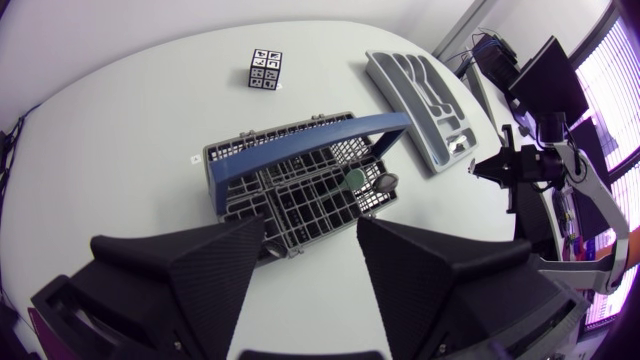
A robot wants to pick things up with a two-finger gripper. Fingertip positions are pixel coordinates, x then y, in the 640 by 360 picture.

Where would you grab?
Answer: [[246, 67], [283, 72]]

